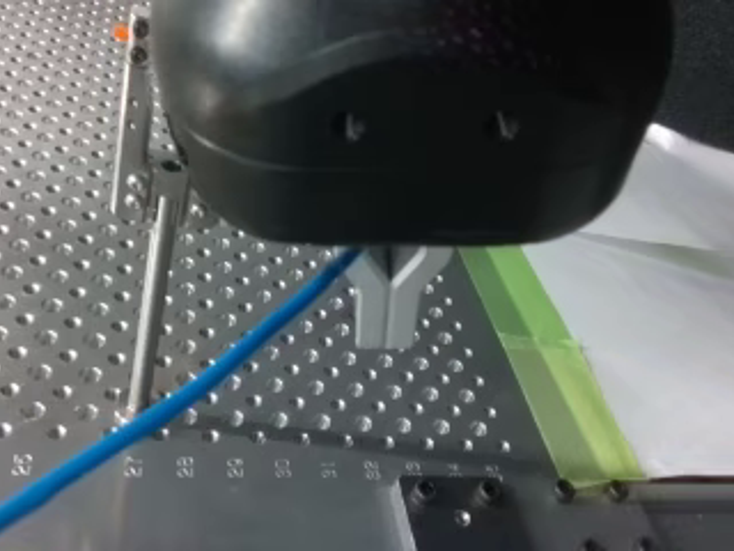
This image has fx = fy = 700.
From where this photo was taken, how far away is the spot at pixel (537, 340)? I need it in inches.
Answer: 16.0 inches
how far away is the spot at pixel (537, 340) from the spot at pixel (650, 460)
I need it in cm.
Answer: 8.5 centimetres
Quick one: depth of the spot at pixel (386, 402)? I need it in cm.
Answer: 33.2 centimetres
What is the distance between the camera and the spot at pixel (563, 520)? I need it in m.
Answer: 0.312 metres
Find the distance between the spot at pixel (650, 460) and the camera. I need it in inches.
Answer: 14.2 inches
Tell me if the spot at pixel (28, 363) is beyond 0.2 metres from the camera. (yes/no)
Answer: yes
